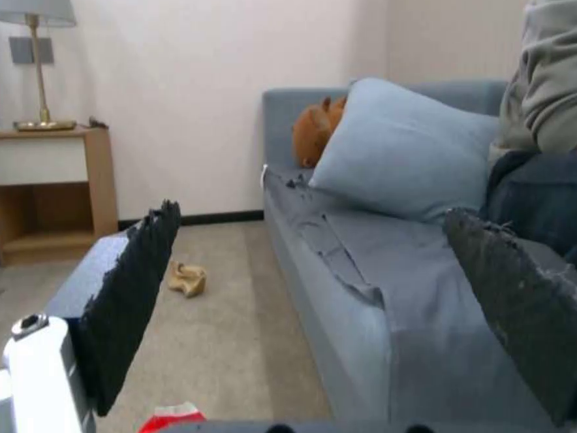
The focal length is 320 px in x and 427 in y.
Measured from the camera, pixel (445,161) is 0.803 m away.
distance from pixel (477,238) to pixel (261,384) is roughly 0.799 m
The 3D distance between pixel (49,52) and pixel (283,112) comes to 1.191 m.
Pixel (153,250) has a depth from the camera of 0.092 m.
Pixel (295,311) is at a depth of 1.098 m.
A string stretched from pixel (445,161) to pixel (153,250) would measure 0.842 m.
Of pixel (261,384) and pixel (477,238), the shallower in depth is pixel (477,238).
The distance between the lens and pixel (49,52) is 1.550 m.
